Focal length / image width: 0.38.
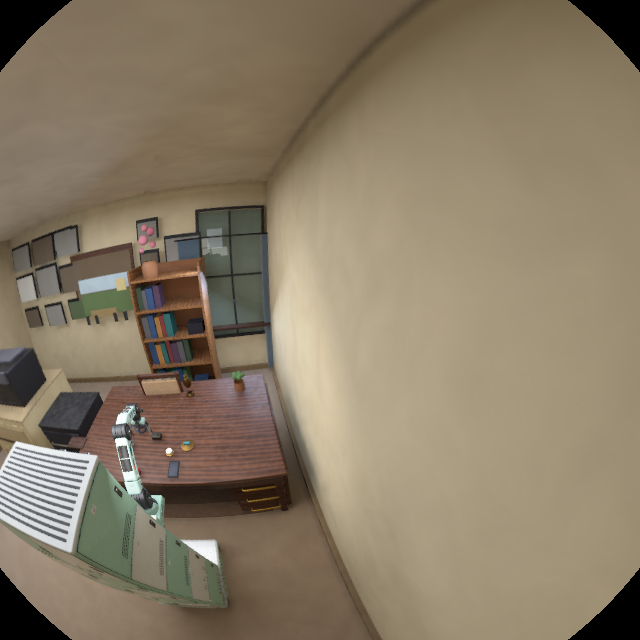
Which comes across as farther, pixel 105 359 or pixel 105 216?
pixel 105 359

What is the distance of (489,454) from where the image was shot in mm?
313

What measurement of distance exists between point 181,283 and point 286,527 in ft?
10.507

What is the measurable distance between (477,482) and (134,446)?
7.484 ft

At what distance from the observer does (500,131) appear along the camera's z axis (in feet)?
0.716

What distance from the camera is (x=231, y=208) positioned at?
2.939 m

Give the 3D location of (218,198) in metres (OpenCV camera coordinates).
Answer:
(-1.407, -1.685, 2.895)

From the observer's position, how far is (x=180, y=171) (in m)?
1.851

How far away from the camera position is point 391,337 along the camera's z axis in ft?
2.032

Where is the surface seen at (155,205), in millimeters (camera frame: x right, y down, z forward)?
(-2307, -1606, 2615)

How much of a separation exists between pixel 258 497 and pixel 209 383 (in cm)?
128.0

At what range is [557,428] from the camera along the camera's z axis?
197 mm

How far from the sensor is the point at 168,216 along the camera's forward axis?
2.746 meters

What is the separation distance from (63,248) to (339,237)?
4.298m

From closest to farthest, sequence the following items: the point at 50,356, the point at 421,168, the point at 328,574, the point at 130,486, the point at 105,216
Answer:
the point at 421,168, the point at 130,486, the point at 328,574, the point at 105,216, the point at 50,356

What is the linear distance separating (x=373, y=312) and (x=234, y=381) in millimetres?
2002

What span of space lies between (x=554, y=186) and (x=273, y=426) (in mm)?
2135

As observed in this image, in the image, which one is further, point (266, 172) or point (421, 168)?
point (266, 172)

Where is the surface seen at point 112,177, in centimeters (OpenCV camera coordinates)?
(-190.5, -130.9, 138.3)

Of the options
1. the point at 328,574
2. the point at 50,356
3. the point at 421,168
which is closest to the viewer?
the point at 421,168

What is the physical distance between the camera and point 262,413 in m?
2.028

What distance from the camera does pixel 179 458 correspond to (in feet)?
4.739

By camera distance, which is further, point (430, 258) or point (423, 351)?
point (423, 351)
